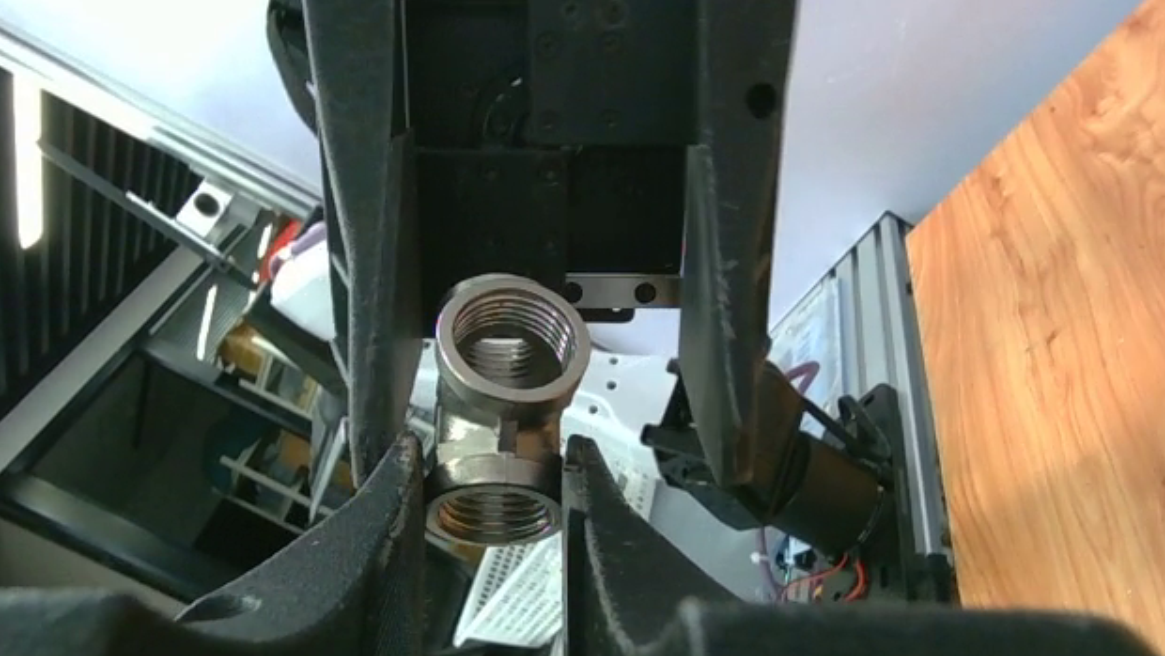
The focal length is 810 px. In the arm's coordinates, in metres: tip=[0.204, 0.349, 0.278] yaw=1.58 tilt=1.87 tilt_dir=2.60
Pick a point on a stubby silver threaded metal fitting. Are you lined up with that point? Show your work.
Stubby silver threaded metal fitting: at (508, 329)
Where the gripper would land if lowered vertically: (505, 455)
Offset right in the image: about 0.021 m
Offset up in the image: about 0.000 m
Image right, in the arm's axes = (cos(yaw), sin(yaw)) = (cos(1.58), sin(1.58)) = (-0.009, 1.000)
Image up, in the arm's axes = (-sin(yaw), cos(yaw)) = (-1.000, -0.009)
Move = offset right * image right + offset up * image up = 0.021 * (-0.009, 1.000) + 0.000 * (-1.000, -0.009) = (0.000, 0.021) m
New position = tip + move = (0.204, 0.349) + (0.000, 0.021) = (0.204, 0.370) m
Length of the move = sqrt(0.000^2 + 0.021^2) = 0.021 m
Lined up (within 0.02 m)? 0.021 >= 0.02, so no
